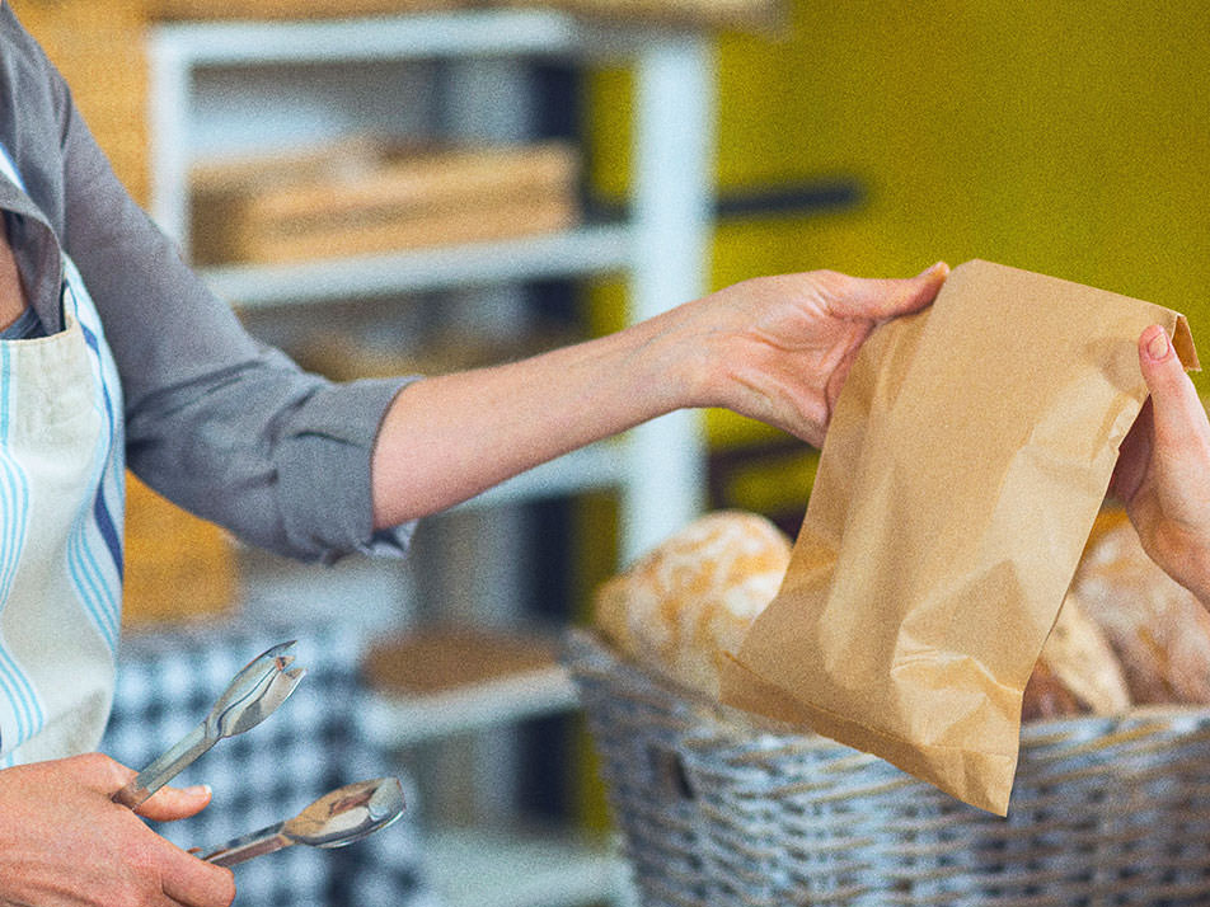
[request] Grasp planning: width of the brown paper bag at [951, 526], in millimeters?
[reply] 137 millimeters.
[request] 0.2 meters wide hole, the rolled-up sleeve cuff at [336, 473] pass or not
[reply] Yes.
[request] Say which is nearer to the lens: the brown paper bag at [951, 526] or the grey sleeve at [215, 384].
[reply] The brown paper bag.
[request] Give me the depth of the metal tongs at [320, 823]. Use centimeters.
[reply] 124.4 centimeters.
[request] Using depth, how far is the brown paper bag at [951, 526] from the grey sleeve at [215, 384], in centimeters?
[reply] 50.9 centimeters.
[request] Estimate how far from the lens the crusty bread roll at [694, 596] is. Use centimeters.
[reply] 163.3 centimeters.
